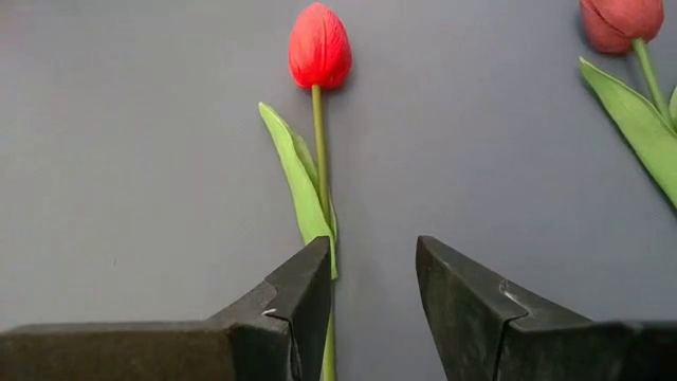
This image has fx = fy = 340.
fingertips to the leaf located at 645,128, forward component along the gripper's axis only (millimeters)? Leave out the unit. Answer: 66
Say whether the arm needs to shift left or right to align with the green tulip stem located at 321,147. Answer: left
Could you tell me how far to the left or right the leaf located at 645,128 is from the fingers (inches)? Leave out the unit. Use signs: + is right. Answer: 5.3
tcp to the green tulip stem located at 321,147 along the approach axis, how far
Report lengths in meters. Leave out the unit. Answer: 0.073
